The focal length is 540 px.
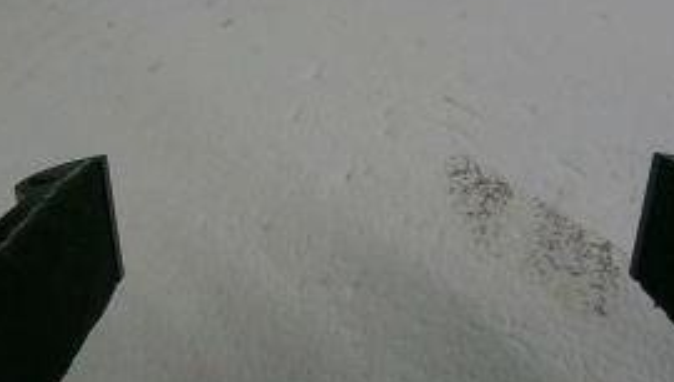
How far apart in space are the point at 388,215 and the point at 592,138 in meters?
0.068

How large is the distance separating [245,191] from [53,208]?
0.256 feet

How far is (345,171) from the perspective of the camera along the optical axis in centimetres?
15.7

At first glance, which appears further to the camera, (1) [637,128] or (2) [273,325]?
(1) [637,128]

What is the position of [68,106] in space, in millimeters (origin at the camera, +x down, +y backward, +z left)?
(-28, -171, 87)

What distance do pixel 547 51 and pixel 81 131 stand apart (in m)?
0.155

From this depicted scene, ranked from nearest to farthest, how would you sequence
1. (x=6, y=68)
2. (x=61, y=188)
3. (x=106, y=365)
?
1. (x=61, y=188)
2. (x=106, y=365)
3. (x=6, y=68)

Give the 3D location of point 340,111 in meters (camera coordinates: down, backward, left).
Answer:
(-0.025, -0.169, -0.001)

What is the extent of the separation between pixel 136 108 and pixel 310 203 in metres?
0.067

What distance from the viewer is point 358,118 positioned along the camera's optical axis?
167 mm

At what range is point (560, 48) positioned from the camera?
0.604 ft

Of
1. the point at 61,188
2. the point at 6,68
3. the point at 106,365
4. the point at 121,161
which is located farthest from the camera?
the point at 6,68

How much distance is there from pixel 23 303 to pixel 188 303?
0.068m

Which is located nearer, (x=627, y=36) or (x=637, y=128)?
(x=637, y=128)

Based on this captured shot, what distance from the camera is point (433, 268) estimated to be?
5.49 inches

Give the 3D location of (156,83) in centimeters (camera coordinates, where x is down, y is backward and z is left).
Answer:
(-3.6, -17.7, 6.0)

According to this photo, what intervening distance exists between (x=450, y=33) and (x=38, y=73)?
5.64 inches

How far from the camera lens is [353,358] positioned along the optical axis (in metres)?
0.127

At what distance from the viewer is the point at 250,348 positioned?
128mm

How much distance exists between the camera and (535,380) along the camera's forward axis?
12.4cm

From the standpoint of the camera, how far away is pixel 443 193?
152 millimetres

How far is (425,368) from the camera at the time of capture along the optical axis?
12.6 cm

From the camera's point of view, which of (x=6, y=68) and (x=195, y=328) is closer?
(x=195, y=328)
